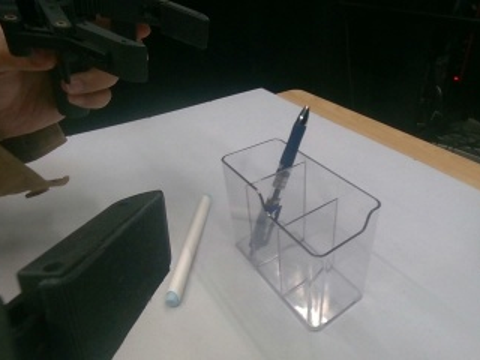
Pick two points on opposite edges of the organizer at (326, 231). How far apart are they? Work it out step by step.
Physical size ≈ 16.1 cm
Edge pixels: (247, 147), (362, 294)
Size in pixels = √((362 − 247)² + (294 − 147)²) = 187 px
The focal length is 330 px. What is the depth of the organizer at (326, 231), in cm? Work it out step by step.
Depth = focal length × physical size / size in pixels = 330 × 16.1 / 187 = 28.4 cm
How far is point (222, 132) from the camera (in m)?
0.543
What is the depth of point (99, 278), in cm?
6.1
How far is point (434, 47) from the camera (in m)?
1.827
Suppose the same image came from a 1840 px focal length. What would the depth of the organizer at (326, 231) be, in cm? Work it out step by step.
Depth = focal length × physical size / size in pixels = 1840 × 16.1 / 187 = 158.4 cm
